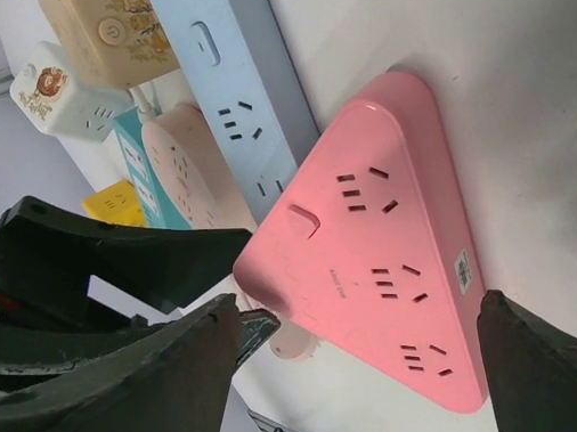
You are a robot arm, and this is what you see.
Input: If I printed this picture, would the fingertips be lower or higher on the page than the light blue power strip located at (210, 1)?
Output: Lower
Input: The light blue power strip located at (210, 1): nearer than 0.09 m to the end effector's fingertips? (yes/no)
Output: No
